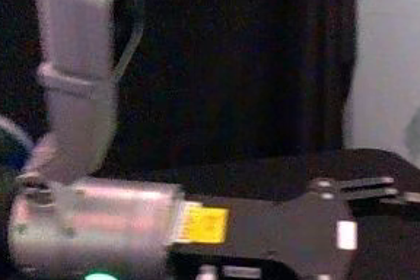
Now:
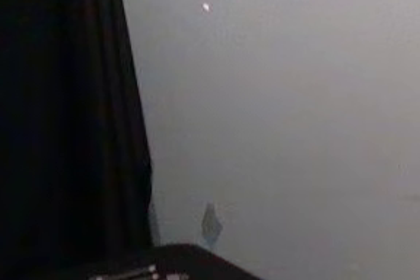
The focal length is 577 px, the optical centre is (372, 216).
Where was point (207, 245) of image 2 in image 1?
[409, 155]
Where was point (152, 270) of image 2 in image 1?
[388, 182]
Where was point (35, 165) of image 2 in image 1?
[240, 42]
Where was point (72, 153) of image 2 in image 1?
[277, 34]
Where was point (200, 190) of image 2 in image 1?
[411, 91]
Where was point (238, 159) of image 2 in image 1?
out of view
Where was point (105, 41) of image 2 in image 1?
out of view
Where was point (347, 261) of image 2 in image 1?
out of view
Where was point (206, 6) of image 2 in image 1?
out of view
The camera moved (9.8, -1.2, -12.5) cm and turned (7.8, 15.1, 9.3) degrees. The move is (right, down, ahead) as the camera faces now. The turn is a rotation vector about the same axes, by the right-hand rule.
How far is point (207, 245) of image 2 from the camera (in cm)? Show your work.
In image 1: (409, 155)
Lens distortion: small
Without the rotation = (409, 155) rotated by (-7.8, -15.1, -9.3) degrees = (252, 241)
Shift in x = 252 - 207 = 45 px
Pixels from centre = 252 - 372 = -120 px
Depth = (focal length · move right - pixels from centre · move ahead) / shift = (577 · 9.8 - (-120) · (-12.5)) / 45 = (5654.6 - 1500) / 45 = 4154.6 / 45 = 92.3 cm
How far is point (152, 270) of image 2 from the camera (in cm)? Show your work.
In image 1: (388, 182)
Lens distortion: small
Without the rotation = (388, 182) rotated by (-7.8, -15.1, -9.3) degrees = (234, 271)
Shift in x = 234 - 152 = 82 px
Pixels from centre = 234 - 372 = -138 px
Depth = (focal length · move right - pixels from centre · move ahead) / shift = (577 · 9.8 - (-138) · (-12.5)) / 82 = (5654.6 - 1725) / 82 = 3929.6 / 82 = 47.9 cm
